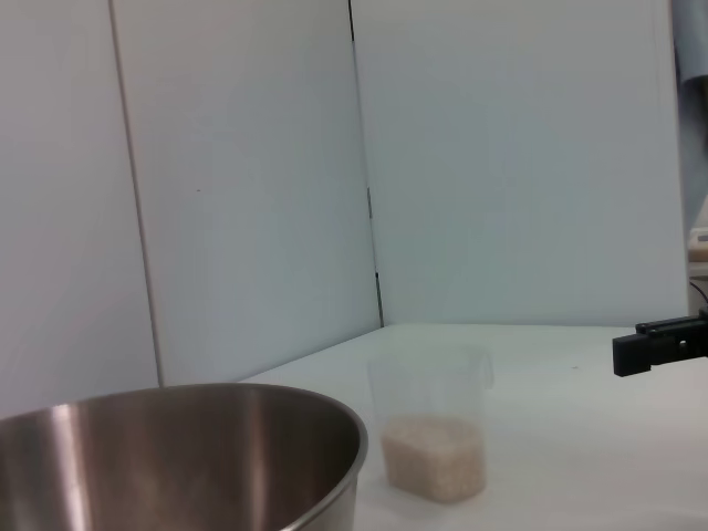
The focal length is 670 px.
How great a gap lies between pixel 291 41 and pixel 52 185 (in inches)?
15.01

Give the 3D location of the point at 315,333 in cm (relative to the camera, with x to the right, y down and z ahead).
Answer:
(-4.0, 8.4, 86.4)

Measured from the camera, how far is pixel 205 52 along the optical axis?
0.733 meters

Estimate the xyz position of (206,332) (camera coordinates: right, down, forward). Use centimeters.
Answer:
(-15.0, 6.9, 72.2)

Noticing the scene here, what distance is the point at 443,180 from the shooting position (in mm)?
894

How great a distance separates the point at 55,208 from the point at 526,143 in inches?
20.90

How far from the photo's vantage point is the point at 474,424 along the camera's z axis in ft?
1.308

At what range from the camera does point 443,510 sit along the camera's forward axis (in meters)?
0.383

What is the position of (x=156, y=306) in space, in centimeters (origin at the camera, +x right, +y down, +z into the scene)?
(-18.9, 3.8, 67.2)

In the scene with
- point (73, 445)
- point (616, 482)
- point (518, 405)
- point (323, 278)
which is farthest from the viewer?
point (323, 278)

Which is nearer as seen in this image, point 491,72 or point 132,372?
point 132,372

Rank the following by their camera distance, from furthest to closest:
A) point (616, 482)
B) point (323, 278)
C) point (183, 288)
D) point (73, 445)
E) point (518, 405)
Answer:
1. point (323, 278)
2. point (183, 288)
3. point (518, 405)
4. point (616, 482)
5. point (73, 445)

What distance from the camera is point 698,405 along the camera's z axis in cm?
50.6

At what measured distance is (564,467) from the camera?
0.422 metres

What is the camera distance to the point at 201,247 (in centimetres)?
72.0

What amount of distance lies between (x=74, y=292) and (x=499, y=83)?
0.542 meters

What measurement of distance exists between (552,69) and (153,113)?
0.451 m

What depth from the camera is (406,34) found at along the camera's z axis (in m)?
0.895

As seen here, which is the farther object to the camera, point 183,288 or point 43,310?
point 183,288

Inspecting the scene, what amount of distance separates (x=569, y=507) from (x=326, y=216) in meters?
0.577

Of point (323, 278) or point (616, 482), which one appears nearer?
point (616, 482)

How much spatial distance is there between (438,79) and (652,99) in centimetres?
26.2

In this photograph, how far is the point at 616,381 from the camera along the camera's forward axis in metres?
0.590
